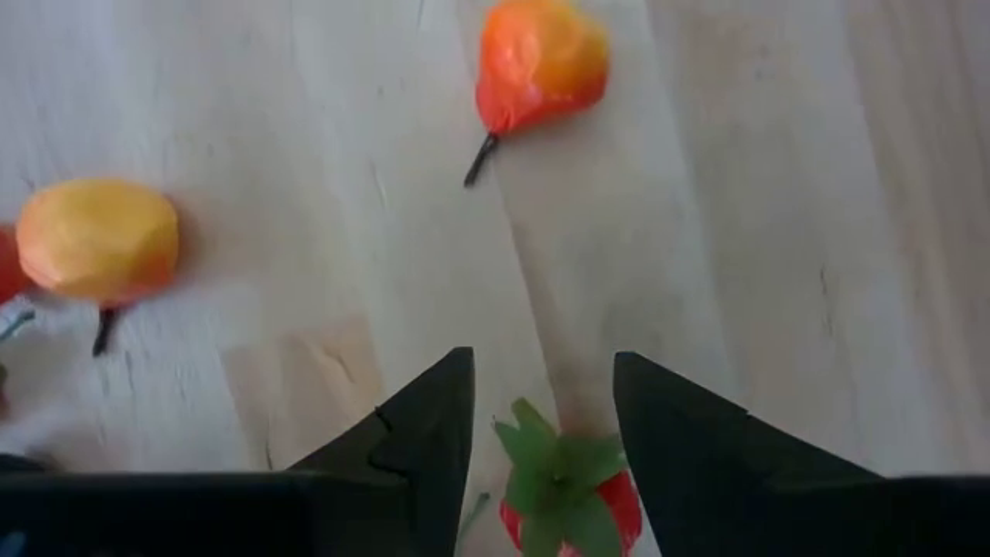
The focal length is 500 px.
Question: lateral delta fingertips to the leafy-topped strawberry near (573, 517)
Answer: 5 millimeters right

Question: From this vantage point, how far off is the leafy-topped strawberry near (573, 517)?
Answer: 105 millimeters

Question: How much do I need to move up or down, in my own frame, to center the gripper on the leafy-topped strawberry near (573, 517)?
Answer: 27 millimeters down

